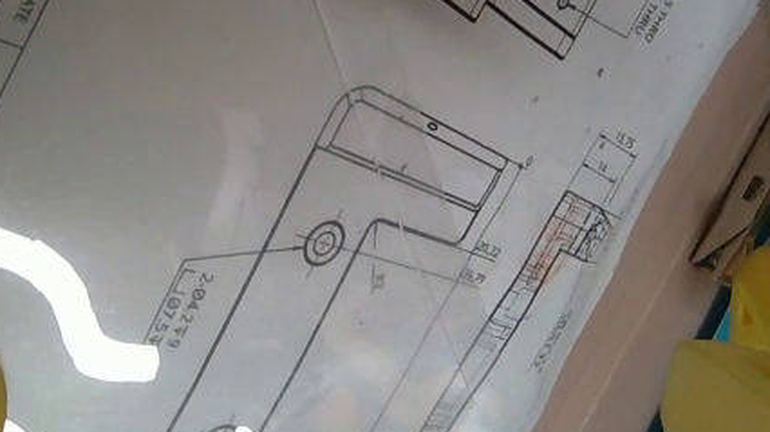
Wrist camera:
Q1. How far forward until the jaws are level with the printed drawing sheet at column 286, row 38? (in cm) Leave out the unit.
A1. 2.6

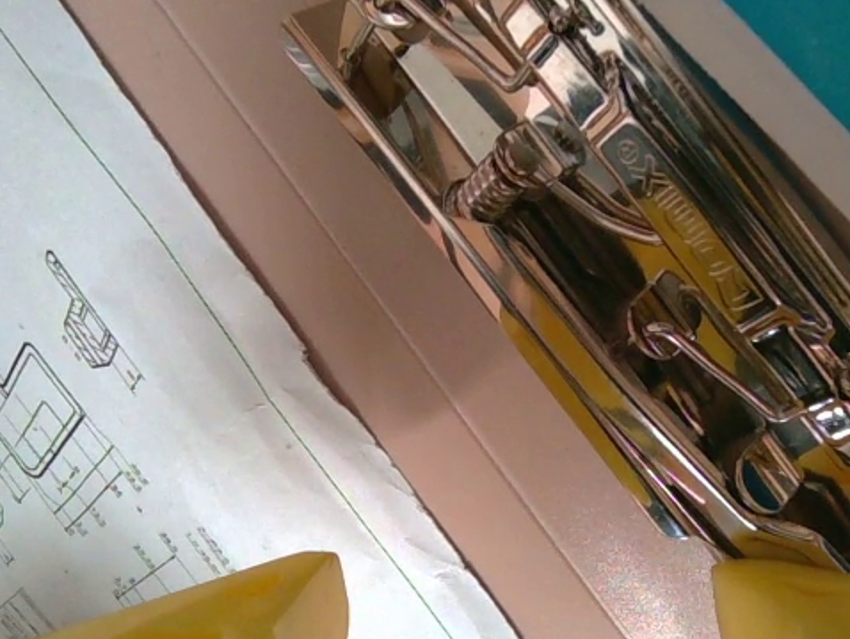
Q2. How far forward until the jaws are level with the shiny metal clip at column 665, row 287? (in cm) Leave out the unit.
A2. 0.6

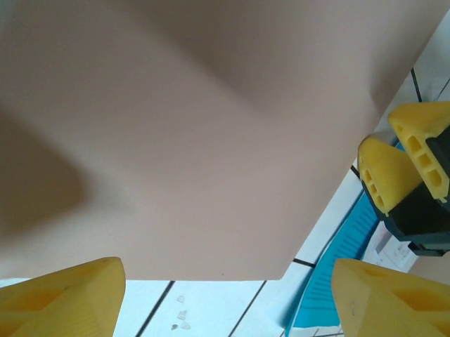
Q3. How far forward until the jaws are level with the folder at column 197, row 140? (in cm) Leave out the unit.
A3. 6.4

